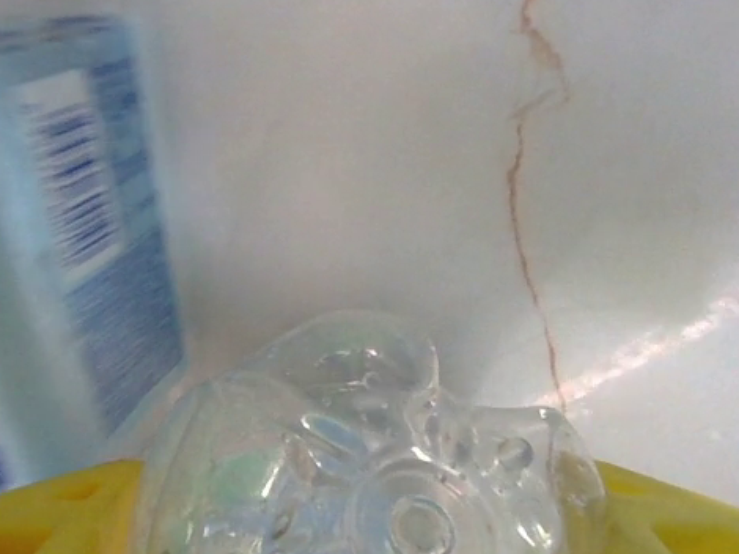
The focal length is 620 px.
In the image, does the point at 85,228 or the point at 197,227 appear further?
the point at 197,227

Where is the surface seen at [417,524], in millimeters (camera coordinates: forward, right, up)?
(73, 6, -29)

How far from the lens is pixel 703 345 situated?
0.358ft

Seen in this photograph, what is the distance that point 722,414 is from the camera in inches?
4.49

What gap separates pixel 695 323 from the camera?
10.8 cm

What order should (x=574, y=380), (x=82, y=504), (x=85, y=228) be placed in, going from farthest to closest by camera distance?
(x=574, y=380)
(x=85, y=228)
(x=82, y=504)

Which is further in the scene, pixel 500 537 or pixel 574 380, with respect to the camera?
pixel 574 380

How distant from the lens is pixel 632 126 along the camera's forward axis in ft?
0.316

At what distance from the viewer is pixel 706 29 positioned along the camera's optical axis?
87 mm

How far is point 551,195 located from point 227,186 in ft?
0.205

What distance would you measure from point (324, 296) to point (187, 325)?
38 mm

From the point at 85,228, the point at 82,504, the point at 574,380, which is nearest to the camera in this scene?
the point at 82,504

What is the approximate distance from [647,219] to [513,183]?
0.072ft

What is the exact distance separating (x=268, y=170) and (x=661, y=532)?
8.7 cm

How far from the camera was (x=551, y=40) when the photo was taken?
9.4 cm

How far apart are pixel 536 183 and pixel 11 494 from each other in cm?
9.0

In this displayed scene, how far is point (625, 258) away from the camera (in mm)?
106

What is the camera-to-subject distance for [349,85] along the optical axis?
0.107 m

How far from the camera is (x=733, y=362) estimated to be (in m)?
0.109

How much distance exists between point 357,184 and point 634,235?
1.90 inches

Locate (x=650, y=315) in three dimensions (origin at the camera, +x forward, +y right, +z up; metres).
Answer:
(0.109, 0.049, -0.007)

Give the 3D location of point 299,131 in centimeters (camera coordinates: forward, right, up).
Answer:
(11.4, -1.3, 2.7)

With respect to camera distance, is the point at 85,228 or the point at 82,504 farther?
the point at 85,228
